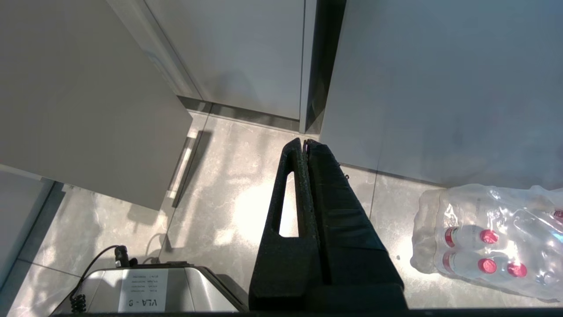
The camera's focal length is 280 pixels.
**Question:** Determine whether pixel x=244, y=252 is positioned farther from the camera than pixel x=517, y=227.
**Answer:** Yes

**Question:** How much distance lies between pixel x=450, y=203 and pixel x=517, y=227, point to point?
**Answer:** 171 mm

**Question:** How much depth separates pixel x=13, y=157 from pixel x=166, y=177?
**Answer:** 433 mm

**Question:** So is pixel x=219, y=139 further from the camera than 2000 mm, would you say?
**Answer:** No

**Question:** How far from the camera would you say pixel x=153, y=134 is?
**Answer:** 734 mm

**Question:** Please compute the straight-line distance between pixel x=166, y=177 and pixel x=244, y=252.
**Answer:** 323 mm

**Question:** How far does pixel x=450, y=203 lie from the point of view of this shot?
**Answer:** 824 mm

